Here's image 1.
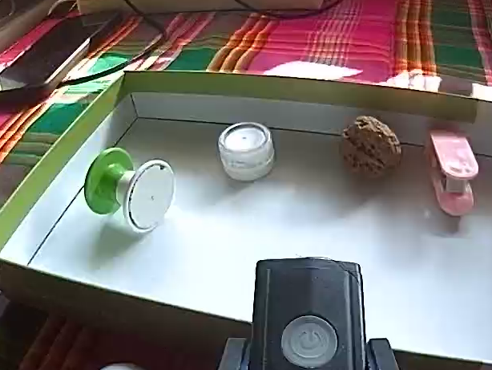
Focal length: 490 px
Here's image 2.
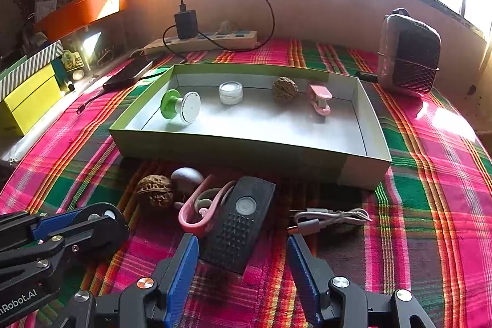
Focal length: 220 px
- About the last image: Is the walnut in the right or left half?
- Left.
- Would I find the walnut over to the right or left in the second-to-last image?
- Right.
